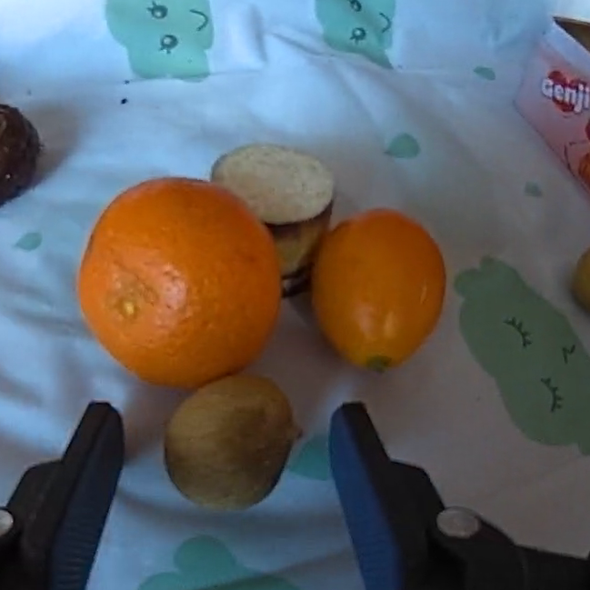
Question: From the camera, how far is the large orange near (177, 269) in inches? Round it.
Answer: 4 inches.

